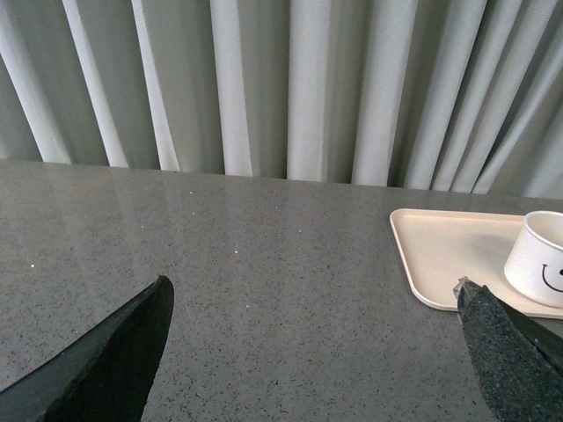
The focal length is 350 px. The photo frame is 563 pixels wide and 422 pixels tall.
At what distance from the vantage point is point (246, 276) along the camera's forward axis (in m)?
0.46

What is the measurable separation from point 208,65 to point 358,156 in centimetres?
32.8

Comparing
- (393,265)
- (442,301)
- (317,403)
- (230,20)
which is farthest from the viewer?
(230,20)

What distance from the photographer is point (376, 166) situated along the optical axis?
68.1cm

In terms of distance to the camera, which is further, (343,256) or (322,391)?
(343,256)

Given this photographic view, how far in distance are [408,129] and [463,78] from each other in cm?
12.3

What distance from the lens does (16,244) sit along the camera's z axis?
0.51 meters

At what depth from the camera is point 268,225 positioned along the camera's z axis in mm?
562

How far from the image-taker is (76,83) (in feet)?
2.22

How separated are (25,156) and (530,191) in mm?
1067

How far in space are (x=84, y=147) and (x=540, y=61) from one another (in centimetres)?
87.0

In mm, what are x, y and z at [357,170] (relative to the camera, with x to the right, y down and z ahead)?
(154, -91, 706)

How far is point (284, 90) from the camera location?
64.7 cm

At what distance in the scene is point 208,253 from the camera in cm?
49.8

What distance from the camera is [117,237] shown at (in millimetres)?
528

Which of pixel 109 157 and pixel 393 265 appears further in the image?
pixel 109 157

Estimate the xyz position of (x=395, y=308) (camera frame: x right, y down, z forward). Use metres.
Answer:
(0.135, 0.109, 0.412)

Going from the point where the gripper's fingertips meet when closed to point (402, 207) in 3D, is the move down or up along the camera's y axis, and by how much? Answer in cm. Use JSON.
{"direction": "up", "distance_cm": 3.6}

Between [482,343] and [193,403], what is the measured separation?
29.0 centimetres

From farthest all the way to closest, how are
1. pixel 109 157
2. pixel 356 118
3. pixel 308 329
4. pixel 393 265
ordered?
pixel 109 157 > pixel 356 118 > pixel 393 265 > pixel 308 329

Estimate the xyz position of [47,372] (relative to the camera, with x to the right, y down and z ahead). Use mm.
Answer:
(-43, 29, 64)

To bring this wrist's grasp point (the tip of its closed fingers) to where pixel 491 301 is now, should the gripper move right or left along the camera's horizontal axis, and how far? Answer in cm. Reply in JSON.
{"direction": "right", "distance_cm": 4.4}

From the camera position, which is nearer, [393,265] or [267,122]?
[393,265]

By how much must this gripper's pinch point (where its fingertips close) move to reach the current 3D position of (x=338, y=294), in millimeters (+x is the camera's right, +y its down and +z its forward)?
(62, 75, 329)

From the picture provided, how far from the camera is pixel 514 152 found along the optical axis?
0.64 metres

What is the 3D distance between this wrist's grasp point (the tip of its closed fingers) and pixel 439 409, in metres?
0.29

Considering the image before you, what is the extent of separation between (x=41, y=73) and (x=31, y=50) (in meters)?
0.04
